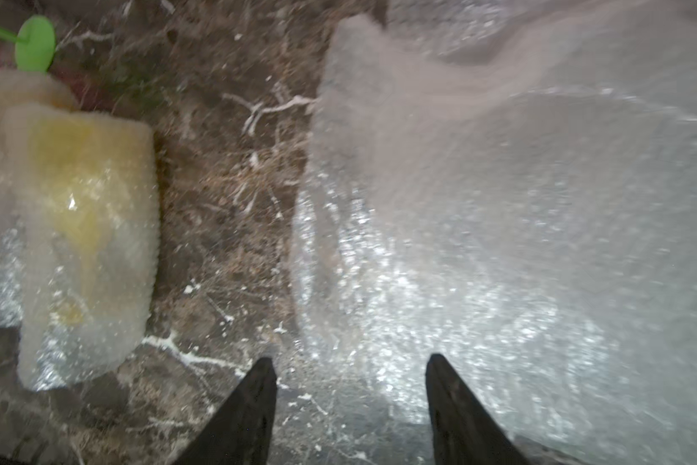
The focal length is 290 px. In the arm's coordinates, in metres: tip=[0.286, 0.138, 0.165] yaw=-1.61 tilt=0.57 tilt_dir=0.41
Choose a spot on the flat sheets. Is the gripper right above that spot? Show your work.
Flat sheets: pixel (539, 198)
Going straight down, the gripper lands at: (400, 281)
Offset right in the picture ≈ 0.105 m
Offset up in the picture ≈ 0.064 m
Picture right, in the arm's axes = (cos(yaw), sin(yaw)) = (cos(-1.61), sin(-1.61)) = (-0.039, -0.999)
Picture up, in the arm's axes = (-sin(yaw), cos(yaw)) = (0.999, -0.039)
Move = offset right · picture right + offset up · picture up = 0.105 · (-0.039, -0.999) + 0.064 · (0.999, -0.039) = (0.060, -0.107) m
Target = tip + move = (0.286, 0.138) + (0.060, -0.107) = (0.346, 0.031) m
Distance to move = √(0.060² + (-0.107)²) = 0.123 m
Lined up (within 0.02 m)? 0.123 ≥ 0.02, so no
